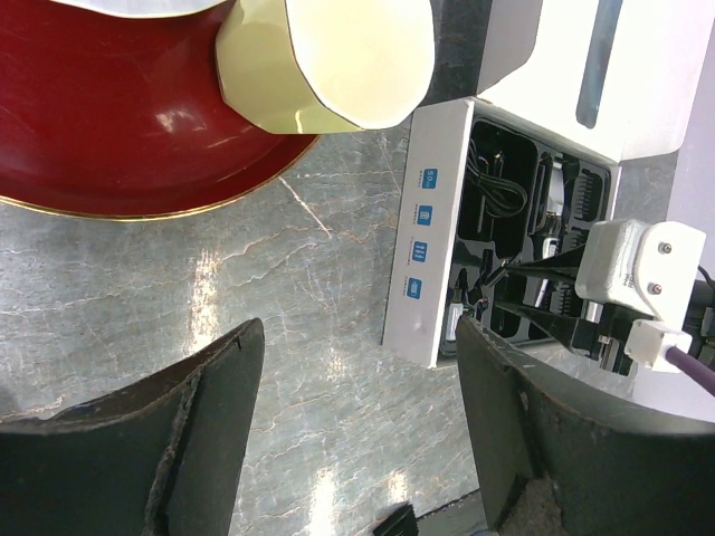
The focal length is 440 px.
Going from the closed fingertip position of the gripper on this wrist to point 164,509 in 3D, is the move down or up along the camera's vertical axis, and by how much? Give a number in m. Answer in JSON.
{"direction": "down", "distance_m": 0.022}

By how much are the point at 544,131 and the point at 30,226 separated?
1.256 ft

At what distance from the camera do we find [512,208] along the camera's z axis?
1.317ft

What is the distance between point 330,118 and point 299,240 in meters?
0.137

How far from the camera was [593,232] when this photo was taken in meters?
0.229

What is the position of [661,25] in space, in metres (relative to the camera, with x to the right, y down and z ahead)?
(0.295, -0.243, 0.429)

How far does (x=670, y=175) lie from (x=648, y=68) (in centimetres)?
38.5

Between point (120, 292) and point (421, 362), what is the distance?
0.217 m

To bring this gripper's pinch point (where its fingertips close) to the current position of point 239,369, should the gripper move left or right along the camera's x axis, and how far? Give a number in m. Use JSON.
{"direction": "left", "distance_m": 0.032}

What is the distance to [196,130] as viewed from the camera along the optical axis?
0.842ft

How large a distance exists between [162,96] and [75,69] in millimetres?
41

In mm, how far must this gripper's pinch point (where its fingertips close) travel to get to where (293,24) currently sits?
117

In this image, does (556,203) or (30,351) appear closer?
(30,351)

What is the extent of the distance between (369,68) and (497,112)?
0.186m

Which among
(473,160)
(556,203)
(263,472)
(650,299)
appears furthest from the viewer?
(556,203)

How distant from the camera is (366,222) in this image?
13.97 inches

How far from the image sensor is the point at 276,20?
0.569 feet

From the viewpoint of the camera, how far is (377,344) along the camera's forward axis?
0.384 metres

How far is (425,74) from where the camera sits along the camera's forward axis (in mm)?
213

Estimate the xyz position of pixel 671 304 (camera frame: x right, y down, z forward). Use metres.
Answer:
(0.145, 0.016, 0.204)

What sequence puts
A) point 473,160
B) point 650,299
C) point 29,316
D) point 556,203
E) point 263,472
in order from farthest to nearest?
point 556,203 > point 473,160 > point 263,472 > point 29,316 > point 650,299

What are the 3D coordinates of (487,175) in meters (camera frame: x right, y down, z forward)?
(0.110, -0.083, 0.388)

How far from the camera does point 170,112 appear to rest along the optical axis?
0.811ft

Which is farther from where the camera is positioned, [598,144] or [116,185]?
[598,144]

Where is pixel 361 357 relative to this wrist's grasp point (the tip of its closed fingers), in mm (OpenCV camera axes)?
(0, 57, 226)

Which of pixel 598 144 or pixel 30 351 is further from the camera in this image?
pixel 598 144

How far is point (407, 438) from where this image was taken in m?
0.430
